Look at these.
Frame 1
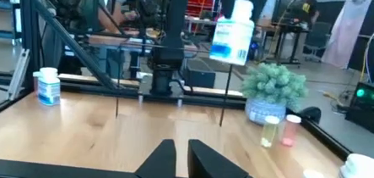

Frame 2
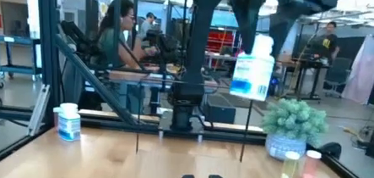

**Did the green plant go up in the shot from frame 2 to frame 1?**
yes

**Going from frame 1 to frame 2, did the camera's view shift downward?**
no

